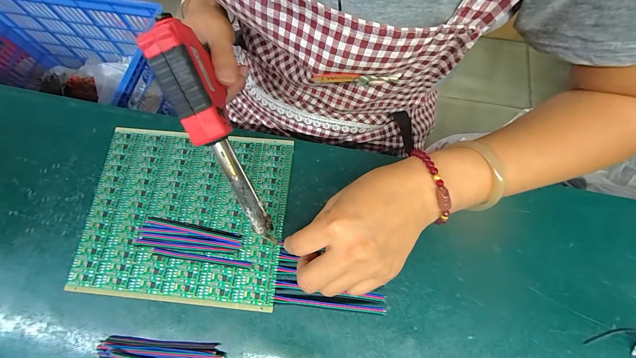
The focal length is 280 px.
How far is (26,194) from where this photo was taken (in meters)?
0.284

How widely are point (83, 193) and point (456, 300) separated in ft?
1.236

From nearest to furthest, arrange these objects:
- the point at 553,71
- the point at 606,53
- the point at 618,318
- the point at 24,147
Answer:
the point at 606,53 → the point at 618,318 → the point at 24,147 → the point at 553,71

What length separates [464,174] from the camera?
0.217 m

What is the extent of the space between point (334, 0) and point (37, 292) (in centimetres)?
35.9

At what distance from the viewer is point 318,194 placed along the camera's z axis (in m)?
0.278

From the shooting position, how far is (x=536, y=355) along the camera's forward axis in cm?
23.4

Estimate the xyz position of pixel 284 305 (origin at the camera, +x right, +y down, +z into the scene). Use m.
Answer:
(-0.030, 0.114, 0.250)

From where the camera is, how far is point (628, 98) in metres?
0.216

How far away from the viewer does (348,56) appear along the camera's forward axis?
217 mm

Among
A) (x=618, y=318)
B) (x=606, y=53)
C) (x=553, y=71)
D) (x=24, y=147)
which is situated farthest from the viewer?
(x=553, y=71)

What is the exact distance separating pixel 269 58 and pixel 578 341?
39.0 centimetres

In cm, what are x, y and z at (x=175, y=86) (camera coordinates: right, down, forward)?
(-9.8, -6.4, 19.2)

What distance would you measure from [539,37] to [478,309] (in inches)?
9.30

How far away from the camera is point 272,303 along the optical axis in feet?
0.821

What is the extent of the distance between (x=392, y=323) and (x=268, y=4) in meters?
0.280

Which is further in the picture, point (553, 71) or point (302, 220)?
point (553, 71)

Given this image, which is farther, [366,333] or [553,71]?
[553,71]

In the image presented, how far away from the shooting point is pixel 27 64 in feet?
3.360

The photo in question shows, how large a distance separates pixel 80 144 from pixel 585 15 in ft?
1.500

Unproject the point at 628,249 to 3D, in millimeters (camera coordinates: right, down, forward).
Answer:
(287, 65, 257)

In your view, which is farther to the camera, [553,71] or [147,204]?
[553,71]

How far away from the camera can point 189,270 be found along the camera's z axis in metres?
0.260
